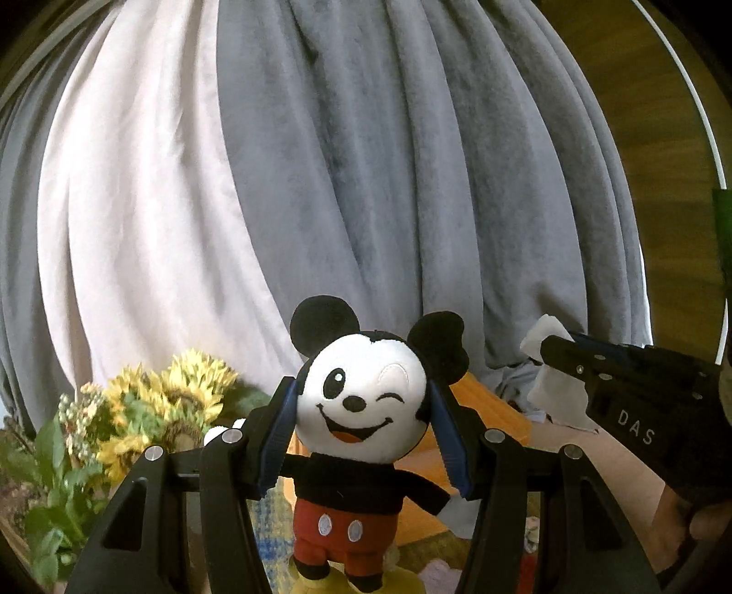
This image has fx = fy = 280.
I want to know how far pixel (556,375) is from the camera.
Answer:
approx. 147 mm
Pixel (244,340) vs the Mickey Mouse plush at (362,411), which is nearer the lens?
Answer:
the Mickey Mouse plush at (362,411)
the depth at pixel (384,87)?
Answer:
approx. 341 mm
Find the distance between the Mickey Mouse plush at (362,411) and pixel (265,220).
Answer:
approx. 364 mm
Looking at this photo, would you say pixel (145,219) is nearer to the camera than pixel (277,459)?
Answer:
no
What's the distance between pixel (277,459) and pixel (244,340)?
Answer:
approx. 369 mm
